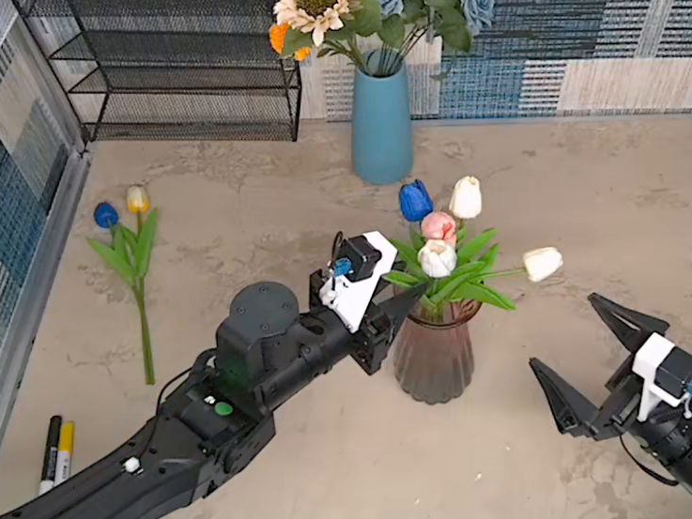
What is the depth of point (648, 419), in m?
0.67
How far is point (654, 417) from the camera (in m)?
0.67
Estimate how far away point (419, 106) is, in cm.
126.5
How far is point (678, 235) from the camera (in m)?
1.11
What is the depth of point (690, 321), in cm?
100.0
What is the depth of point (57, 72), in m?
1.17
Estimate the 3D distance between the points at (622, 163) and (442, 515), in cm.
65.2
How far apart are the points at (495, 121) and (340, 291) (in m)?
0.71
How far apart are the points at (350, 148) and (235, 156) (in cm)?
20.6
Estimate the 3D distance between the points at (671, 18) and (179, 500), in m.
0.99
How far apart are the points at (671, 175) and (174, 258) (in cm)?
80.6
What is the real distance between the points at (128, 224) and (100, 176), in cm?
13.6
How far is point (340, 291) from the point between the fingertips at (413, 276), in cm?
13.4
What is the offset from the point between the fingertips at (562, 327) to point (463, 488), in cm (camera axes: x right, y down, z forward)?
-8.9, 21.5, 12.2
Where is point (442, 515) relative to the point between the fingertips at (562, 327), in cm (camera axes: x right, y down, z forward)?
-11.5, 24.0, 10.7
